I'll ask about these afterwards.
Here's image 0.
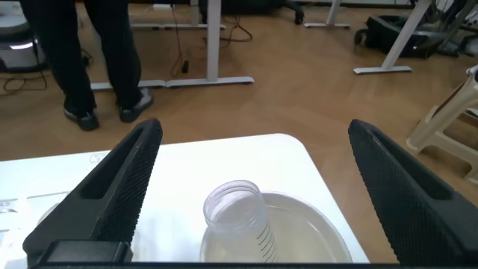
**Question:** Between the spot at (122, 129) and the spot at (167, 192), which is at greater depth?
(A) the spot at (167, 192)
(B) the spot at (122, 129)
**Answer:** (B)

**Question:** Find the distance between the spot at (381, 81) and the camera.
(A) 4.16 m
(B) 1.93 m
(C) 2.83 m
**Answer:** (B)

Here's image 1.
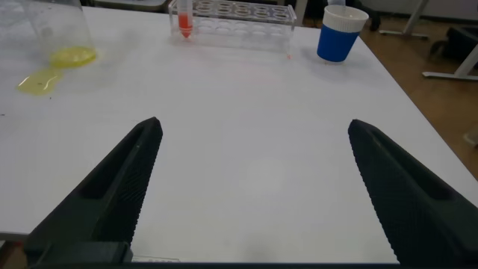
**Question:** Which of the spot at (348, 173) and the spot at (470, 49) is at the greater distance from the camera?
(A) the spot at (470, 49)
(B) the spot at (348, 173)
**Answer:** (A)

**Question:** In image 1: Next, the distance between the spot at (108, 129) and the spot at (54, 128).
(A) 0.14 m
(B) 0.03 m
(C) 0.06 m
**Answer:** (C)

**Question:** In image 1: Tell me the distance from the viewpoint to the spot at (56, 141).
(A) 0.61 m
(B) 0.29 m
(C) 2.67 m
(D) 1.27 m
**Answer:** (B)

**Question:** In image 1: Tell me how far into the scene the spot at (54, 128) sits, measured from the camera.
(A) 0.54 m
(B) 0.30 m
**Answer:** (B)

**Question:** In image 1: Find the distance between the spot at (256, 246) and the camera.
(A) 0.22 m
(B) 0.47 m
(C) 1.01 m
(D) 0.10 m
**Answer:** (A)

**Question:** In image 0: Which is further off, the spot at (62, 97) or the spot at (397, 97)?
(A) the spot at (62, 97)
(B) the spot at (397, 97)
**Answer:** (B)

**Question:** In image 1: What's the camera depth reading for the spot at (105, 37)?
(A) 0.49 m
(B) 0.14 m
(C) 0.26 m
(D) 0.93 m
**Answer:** (A)

